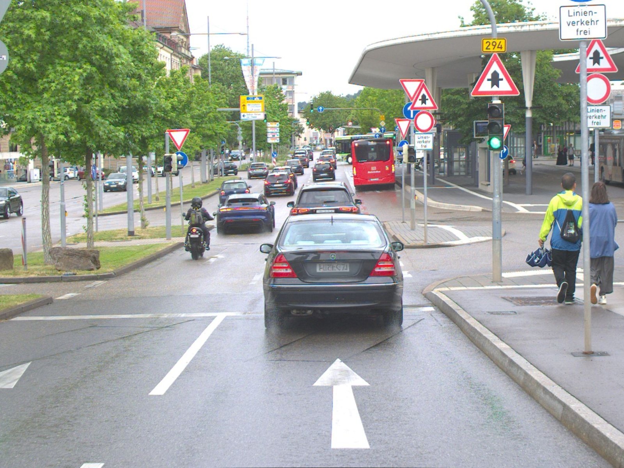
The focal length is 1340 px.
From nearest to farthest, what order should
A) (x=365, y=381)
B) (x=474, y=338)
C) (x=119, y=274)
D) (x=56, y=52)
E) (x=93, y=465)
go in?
(x=93, y=465), (x=365, y=381), (x=474, y=338), (x=119, y=274), (x=56, y=52)

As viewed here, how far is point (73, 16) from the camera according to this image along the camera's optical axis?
96.4 feet

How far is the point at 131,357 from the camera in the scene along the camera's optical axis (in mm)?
13893

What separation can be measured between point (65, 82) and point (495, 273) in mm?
10367

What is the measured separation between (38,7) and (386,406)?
20545mm

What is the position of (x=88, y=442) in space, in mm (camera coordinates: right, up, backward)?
(-1492, -1386, -8955)

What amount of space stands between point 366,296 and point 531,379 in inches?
158

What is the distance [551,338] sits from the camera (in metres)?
13.5

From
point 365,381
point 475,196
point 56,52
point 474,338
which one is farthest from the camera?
point 475,196

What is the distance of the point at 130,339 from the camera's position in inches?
616

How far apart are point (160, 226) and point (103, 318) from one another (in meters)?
31.6

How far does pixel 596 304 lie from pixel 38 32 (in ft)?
51.0

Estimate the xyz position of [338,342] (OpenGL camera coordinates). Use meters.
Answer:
(0.30, -1.20, -14.99)

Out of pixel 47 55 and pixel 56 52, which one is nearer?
pixel 47 55

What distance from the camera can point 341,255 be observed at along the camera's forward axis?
15.1m

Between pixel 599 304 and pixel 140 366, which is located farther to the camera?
pixel 599 304

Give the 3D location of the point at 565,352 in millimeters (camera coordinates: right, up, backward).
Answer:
(2321, -1076, -12231)

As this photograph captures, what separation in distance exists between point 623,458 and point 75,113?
73.8 feet

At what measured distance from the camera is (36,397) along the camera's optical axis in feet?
36.0

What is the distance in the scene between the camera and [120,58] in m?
29.6

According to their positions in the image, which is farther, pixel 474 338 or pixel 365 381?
pixel 474 338

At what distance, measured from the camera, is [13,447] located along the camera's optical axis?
8.61 meters

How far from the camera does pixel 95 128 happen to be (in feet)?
103
